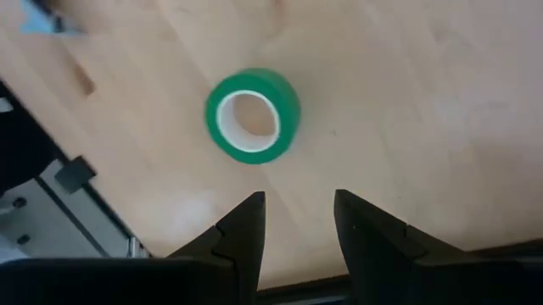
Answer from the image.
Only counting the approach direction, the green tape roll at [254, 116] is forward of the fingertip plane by 10.7 centimeters.
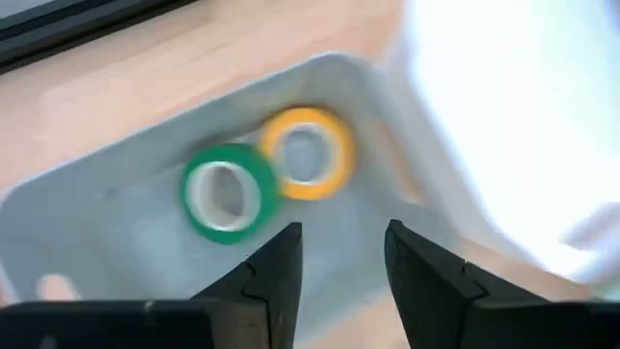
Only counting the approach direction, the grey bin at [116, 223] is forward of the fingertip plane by 8.6 centimeters.
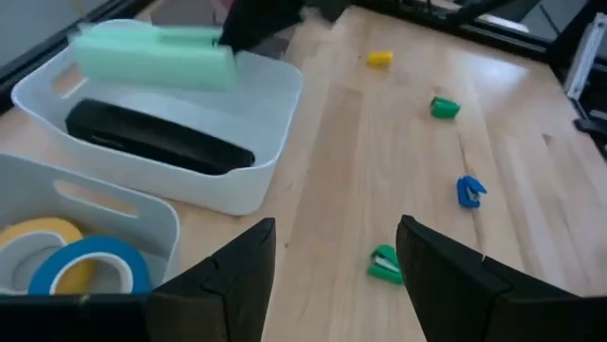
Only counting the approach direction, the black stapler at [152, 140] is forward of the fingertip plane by 13.7 centimeters.
